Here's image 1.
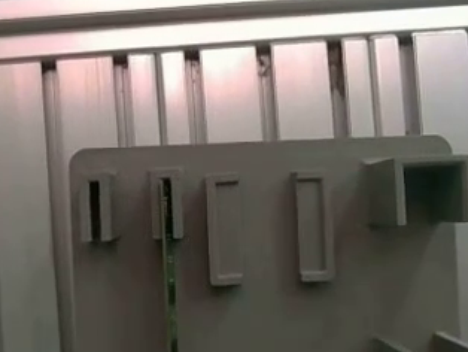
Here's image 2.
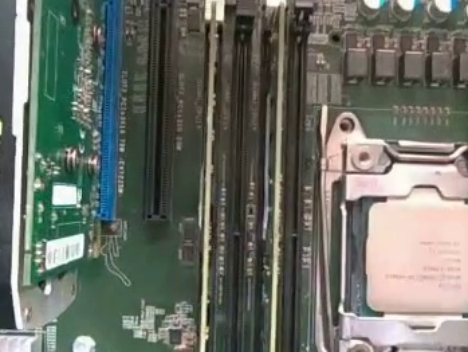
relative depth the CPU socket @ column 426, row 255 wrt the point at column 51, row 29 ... 5.4 cm.
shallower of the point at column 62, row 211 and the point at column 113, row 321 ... The point at column 62, row 211.
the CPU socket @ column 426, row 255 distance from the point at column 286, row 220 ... 5.1 cm.
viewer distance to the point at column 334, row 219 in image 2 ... 19.1 cm.
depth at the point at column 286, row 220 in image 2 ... 19.1 cm.
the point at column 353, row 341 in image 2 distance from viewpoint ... 18.5 cm.
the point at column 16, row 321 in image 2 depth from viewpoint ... 12.5 cm.
